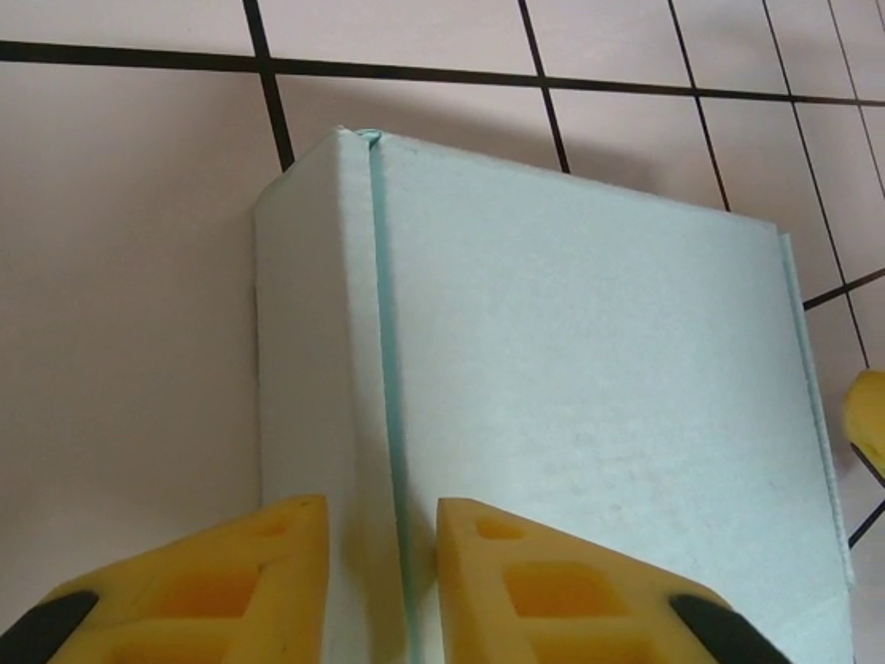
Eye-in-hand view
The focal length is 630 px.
**Question:** lateral/vertical alignment correction for the box at (581, 390)
In inches, please. Answer in JSON. Positive means right and up.
**Answer:** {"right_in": 1.6, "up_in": 0.0}

**Question:** What's the forward offset of the box at (581, 390) from the fingertips along the tool axis in inches? Answer in JSON.
**Answer:** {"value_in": 1.3}

